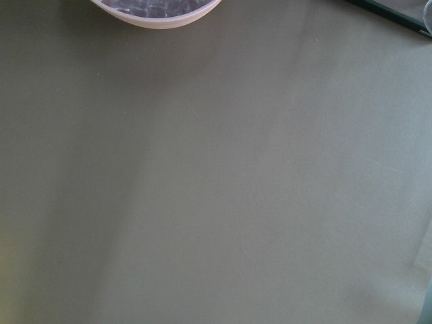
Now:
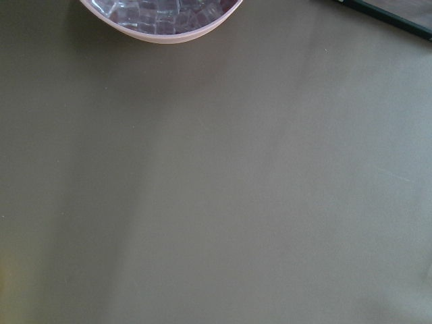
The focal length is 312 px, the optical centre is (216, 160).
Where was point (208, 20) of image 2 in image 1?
[199, 5]
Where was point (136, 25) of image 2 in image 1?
[128, 10]
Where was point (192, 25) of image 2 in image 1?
[183, 11]
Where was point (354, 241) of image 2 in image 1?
[341, 229]
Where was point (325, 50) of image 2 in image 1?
[316, 40]
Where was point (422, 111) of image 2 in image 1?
[410, 101]
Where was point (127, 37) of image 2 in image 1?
[120, 23]
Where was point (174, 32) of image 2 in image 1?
[165, 16]
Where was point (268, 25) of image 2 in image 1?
[260, 14]
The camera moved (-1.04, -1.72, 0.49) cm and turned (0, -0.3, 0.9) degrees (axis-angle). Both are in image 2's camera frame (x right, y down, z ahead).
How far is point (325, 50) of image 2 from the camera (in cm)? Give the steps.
Same point in image 1: (316, 40)
Lens distortion: small
With the camera's turn undone = (316, 40) rotated by (0, 0.3, -0.9) degrees = (316, 38)
Disparity in y = 38 - 50 = -12 px
Pixels from centre = 38 - 160 = -122 px
Depth = (focal length * move down - pixels from centre * move ahead) / disparity = (312 * (-1.72) - (-122) * 0.49) / (-12) = (-536.64 - (-59.78)) / (-12) = -476.86 / (-12) = 39.7 cm
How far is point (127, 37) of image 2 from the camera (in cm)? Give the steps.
Same point in image 1: (120, 23)
Lens distortion: small
With the camera's turn undone = (120, 23) rotated by (0, 0.3, -0.9) degrees = (120, 25)
Disparity in y = 25 - 37 = -12 px
Pixels from centre = 25 - 160 = -135 px
Depth = (focal length * move down - pixels from centre * move ahead) / disparity = (312 * (-1.72) - (-135) * 0.49) / (-12) = (-536.64 - (-66.15)) / (-12) = -470.49 / (-12) = 39.2 cm
